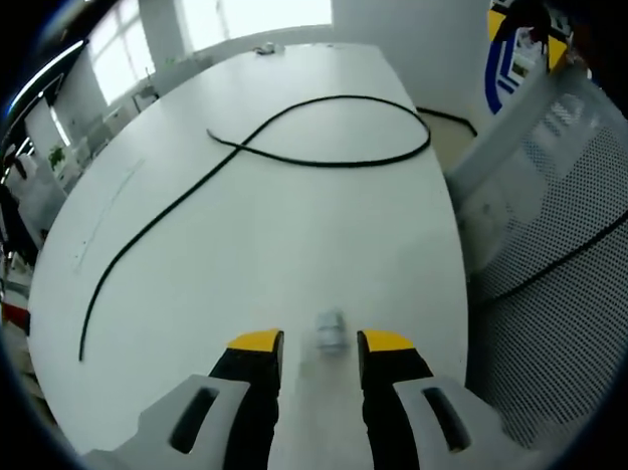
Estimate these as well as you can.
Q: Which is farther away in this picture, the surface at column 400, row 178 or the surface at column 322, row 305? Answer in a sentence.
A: Between the surface at column 322, row 305 and the surface at column 400, row 178, the one that lies farther from the camera is the surface at column 400, row 178.
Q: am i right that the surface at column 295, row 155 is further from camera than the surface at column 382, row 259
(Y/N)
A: Y.
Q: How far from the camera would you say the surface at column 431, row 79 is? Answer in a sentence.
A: The surface at column 431, row 79 lies at roughly 1.445 m from the camera.
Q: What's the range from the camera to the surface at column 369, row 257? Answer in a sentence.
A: The surface at column 369, row 257 lies at roughly 0.189 m from the camera.
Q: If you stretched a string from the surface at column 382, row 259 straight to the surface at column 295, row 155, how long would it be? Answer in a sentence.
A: The vector from the surface at column 382, row 259 to the surface at column 295, row 155 has a length of 0.181 m.
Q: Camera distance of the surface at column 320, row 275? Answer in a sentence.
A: The surface at column 320, row 275 sits 0.184 m from the camera.
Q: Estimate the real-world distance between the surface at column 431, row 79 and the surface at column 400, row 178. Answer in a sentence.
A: The distance from the surface at column 431, row 79 to the surface at column 400, row 178 is 2.173 m.
